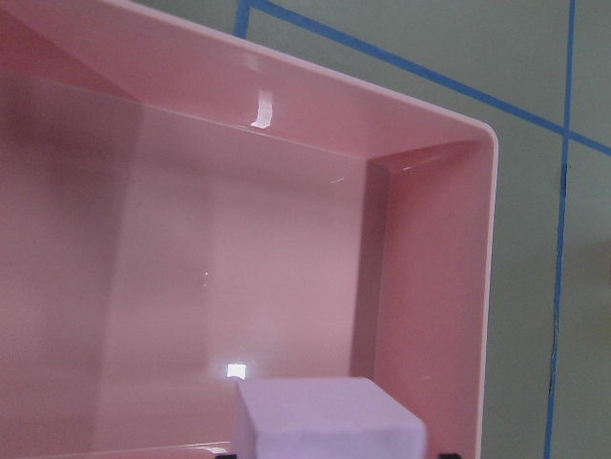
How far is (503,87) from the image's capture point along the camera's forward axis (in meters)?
0.465

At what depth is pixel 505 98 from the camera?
466 millimetres

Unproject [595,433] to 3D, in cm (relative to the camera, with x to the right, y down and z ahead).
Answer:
(34.2, 23.8, 51.8)

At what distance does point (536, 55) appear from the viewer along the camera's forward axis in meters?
0.492

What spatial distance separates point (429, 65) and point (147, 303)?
32.6 centimetres

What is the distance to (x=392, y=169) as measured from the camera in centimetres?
38.1

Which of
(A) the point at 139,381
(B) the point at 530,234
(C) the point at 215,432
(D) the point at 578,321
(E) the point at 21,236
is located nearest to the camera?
(E) the point at 21,236

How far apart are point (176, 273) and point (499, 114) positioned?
0.364 m

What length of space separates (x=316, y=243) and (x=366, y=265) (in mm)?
51

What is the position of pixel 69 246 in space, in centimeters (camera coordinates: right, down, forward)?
(-14.3, 0.9, 26.7)

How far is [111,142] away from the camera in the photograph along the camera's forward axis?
0.924ft

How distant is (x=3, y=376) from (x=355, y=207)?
0.264 metres

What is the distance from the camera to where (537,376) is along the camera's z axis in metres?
0.474

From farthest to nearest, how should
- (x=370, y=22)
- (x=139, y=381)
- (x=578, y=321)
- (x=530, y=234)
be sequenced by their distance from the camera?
(x=578, y=321) > (x=530, y=234) > (x=370, y=22) > (x=139, y=381)

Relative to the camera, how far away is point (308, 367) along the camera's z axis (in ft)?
1.116

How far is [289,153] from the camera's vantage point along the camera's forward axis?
34.1cm

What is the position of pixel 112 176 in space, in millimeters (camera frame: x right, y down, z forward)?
(-122, -35, 281)

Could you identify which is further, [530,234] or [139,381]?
[530,234]

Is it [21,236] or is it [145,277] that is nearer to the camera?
[21,236]

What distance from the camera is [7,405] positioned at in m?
0.250

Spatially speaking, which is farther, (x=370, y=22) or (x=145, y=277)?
(x=370, y=22)

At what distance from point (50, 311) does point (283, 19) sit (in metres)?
0.266

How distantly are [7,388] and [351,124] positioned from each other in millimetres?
265
